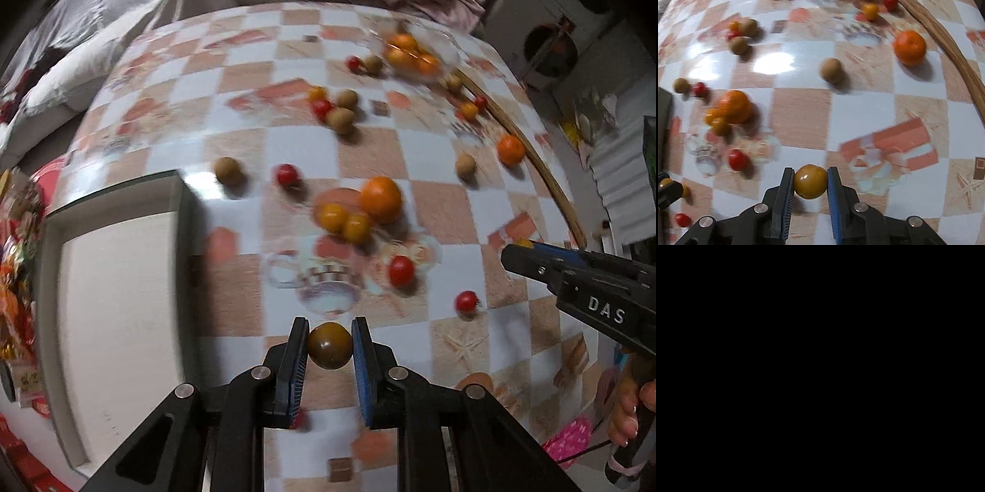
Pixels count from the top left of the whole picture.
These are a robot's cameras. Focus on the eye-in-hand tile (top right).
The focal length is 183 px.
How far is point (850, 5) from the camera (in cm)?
20.7
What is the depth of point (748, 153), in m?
0.20
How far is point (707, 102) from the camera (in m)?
0.22
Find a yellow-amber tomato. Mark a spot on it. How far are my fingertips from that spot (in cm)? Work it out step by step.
Where the fingertips would meet: pixel (811, 177), depth ≈ 12.9 cm
Yellow-amber tomato: pixel (811, 182), depth ≈ 11.2 cm
Ahead = object depth - fingertip depth = 11.2 - 12.9 = -1.7 cm
Right of the fingertips ≈ 0.0 cm
Down from the fingertips ≈ -0.2 cm
Distance = √(ahead² + right² + down²) = √((-1.7)² + 0.0² + (-0.2)²) = 1.7 cm
